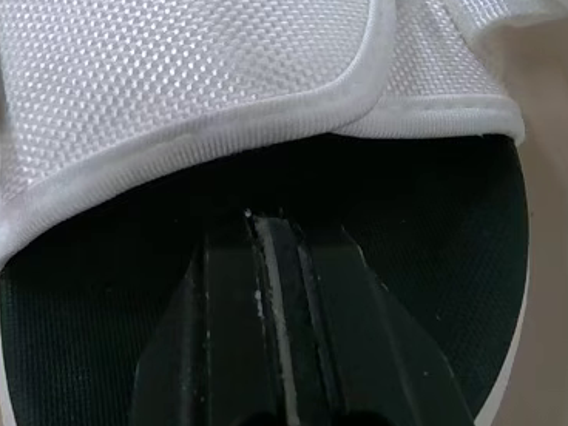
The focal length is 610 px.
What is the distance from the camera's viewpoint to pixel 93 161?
0.082m

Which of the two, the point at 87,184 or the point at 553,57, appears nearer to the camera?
the point at 87,184

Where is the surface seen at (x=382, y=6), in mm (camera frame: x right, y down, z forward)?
(17, -35, 102)

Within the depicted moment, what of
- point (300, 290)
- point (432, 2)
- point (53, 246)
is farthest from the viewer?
point (432, 2)

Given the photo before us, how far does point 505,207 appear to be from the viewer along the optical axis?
4.58 inches

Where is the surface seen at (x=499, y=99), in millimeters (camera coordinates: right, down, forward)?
(39, -21, 113)

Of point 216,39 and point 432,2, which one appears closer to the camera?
point 216,39

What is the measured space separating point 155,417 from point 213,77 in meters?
0.046

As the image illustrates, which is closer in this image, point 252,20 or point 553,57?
point 252,20

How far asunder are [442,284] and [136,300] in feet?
0.170

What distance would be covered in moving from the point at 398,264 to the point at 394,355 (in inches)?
1.66

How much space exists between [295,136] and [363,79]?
16mm

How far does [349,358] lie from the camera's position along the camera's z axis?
63mm

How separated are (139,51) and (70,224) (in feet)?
0.098

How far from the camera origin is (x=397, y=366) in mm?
64

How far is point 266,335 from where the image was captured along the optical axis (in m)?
0.064

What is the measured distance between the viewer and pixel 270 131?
0.279 ft

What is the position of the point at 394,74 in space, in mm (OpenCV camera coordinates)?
(18, -23, 102)

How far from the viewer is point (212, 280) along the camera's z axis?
71 mm

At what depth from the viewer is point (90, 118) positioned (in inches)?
3.27

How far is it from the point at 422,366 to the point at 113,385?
47mm

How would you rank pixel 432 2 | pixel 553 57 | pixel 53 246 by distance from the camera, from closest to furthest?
pixel 53 246 → pixel 432 2 → pixel 553 57

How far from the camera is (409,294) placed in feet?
0.343
